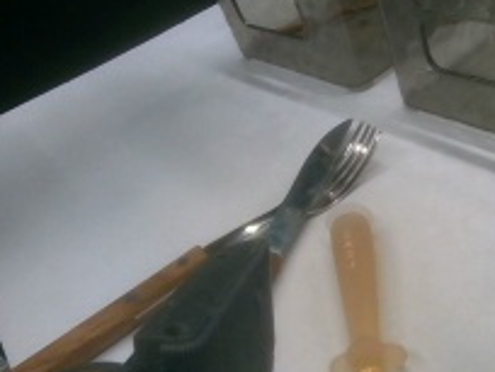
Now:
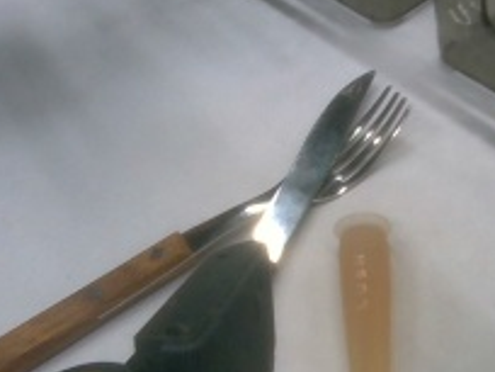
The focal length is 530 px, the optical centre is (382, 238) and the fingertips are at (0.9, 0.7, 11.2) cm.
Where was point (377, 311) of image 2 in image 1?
[364, 269]
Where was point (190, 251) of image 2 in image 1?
[209, 257]
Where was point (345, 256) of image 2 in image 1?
[335, 240]
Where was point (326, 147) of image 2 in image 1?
[316, 172]
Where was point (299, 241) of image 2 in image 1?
[297, 245]
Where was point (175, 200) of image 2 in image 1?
[195, 230]
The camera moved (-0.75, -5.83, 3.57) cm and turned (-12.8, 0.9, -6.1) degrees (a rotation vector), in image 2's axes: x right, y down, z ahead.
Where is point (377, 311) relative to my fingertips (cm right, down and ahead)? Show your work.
In image 1: (364, 269)
Lens distortion: small
Corrected for the turn = (364, 269) rotated by (12.8, -0.9, 6.1) degrees = (359, 147)
Parallax in y = 147 - 311 = -164 px
Pixels from centre = 147 - 238 = -91 px
Depth = (focal length × move down - pixels from centre × move ahead) / parallax = (530 × (-5.83) - (-91) × 3.57) / (-164) = (-3089.9 - (-324.87)) / (-164) = -2765.03 / (-164) = 16.9 cm
Right of the camera = (x - centre x) × depth / focal length = (377 - 382) × 16.9 / 530 = -0.2 cm
Down from the camera = (y - centre y) × depth / focal length = (311 - 238) × 16.9 / 530 = 2.3 cm
From the fingertips = (right, down, depth) - fingertips = (-0.2, 2.3, 16.9) - (0.9, 0.7, 11.2) = (-1.1, 1.6, 5.7) cm
Between the fingers? no
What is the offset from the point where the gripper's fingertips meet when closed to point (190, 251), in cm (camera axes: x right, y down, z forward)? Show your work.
In image 1: (209, 257)
Lens distortion: small
Corrected for the turn = (209, 257) rotated by (12.8, -0.9, 6.1) degrees = (201, 118)
Parallax in y = 118 - 251 = -133 px
Pixels from centre = 118 - 238 = -120 px
Depth = (focal length × move down - pixels from centre × move ahead) / parallax = (530 × (-5.83) - (-120) × 3.57) / (-133) = (-3089.9 - (-428.4)) / (-133) = -2661.5 / (-133) = 20.0 cm
Right of the camera = (x - centre x) × depth / focal length = (190 - 382) × 20.0 / 530 = -7.2 cm
Down from the camera = (y - centre y) × depth / focal length = (251 - 238) × 20.0 / 530 = 0.5 cm
From the fingertips = (right, down, depth) - fingertips = (-7.2, 0.5, 20.0) - (0.9, 0.7, 11.2) = (-8.1, -0.2, 8.8) cm
Between the fingers? no
